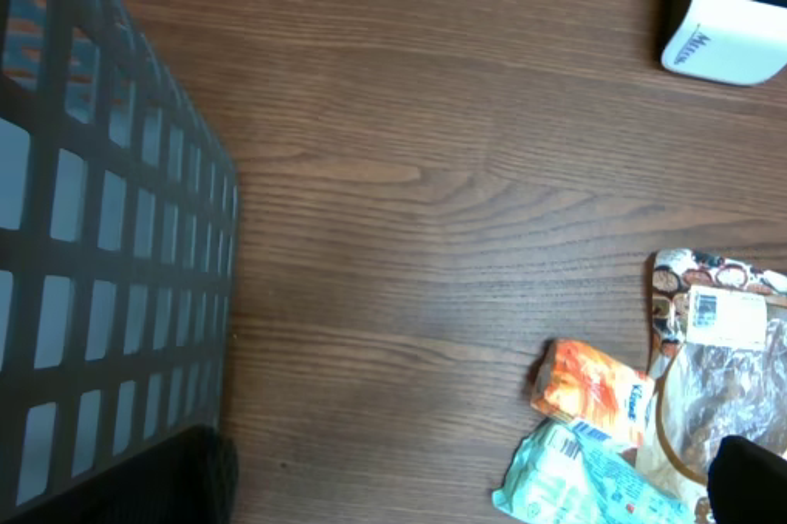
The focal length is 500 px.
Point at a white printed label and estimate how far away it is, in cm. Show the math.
Pixel: (725, 323)
Endpoints: (690, 313), (765, 323)
Apparent size = √((765 - 690)² + (323 - 313)²) = 76 px
True size ≈ 4.9 cm
Distance from the camera = focal length × true size / apparent size = 500 × 4.9 / 76 = 32.2 cm
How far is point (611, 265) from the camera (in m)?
0.375
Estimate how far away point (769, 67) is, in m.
0.364
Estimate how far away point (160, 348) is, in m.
0.225
